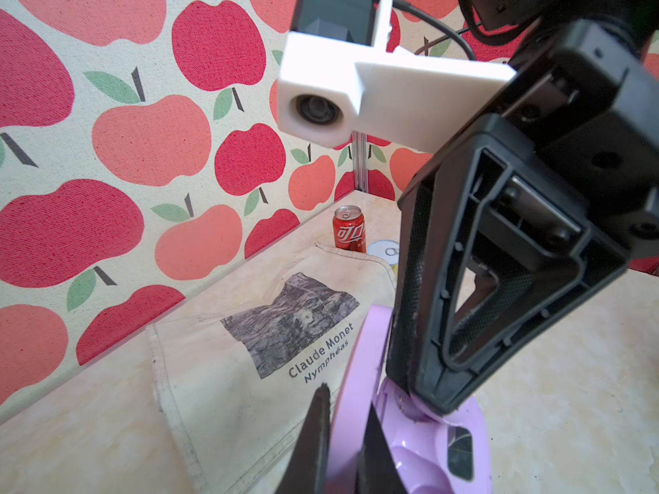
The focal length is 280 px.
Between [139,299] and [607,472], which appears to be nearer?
[607,472]

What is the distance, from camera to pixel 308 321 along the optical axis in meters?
0.392

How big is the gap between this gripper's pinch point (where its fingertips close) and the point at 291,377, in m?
0.273

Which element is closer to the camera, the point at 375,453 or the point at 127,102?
the point at 375,453

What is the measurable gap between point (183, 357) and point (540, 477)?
1.398ft

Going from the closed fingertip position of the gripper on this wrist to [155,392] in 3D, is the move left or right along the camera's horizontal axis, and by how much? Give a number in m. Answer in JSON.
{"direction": "left", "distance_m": 0.188}

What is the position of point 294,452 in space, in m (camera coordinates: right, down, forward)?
(-0.008, 0.046, 0.068)

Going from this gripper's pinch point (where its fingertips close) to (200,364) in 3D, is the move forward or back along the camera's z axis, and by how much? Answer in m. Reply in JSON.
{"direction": "forward", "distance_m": 0.238}

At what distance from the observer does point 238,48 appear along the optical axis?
55.6 centimetres

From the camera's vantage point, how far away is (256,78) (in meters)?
0.601

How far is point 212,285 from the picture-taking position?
65.2 cm

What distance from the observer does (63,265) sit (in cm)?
45.3

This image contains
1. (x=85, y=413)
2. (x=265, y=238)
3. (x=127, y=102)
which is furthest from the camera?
(x=265, y=238)

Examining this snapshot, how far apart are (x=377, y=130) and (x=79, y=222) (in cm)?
52.7

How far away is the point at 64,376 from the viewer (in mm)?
491

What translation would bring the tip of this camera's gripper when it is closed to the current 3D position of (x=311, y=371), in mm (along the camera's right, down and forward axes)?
(-26, 98, 258)

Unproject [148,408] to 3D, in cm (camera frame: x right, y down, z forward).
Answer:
(-25.5, 21.4, 40.7)

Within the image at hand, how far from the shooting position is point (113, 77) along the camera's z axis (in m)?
0.436

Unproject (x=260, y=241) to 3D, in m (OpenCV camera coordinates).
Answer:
(-0.176, -0.015, 0.720)

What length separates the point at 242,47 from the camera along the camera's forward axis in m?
0.561

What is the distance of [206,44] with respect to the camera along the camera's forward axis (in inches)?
20.23

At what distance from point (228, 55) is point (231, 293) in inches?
17.44

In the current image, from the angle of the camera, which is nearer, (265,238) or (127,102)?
(127,102)

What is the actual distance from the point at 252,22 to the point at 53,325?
62.3 centimetres

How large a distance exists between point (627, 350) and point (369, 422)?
21.03 inches

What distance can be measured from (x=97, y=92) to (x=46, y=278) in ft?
0.906

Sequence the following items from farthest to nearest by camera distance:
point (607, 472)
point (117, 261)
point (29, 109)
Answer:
point (117, 261) → point (29, 109) → point (607, 472)
